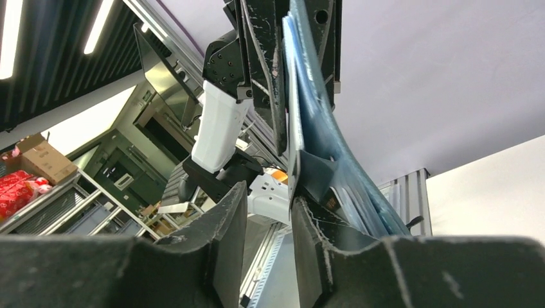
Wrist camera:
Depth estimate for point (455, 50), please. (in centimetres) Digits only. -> 51.8
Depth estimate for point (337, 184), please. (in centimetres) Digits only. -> 10.9
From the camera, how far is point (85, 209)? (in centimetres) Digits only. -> 332.1
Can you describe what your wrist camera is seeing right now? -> Two dark gripper fingers reach up from the bottom edge, with a thin, bluish, see-through sheet or bag right by their tips. Behind it is a black and white robot arm in front of a pale surface. On the left, the view opens onto a room with lights overhead, metal framing, and a cardboard box near something bright red.
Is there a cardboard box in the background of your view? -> Yes, at the left edge.
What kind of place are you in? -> An indoor workspace or lab
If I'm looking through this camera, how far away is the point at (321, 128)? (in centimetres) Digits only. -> 10.4
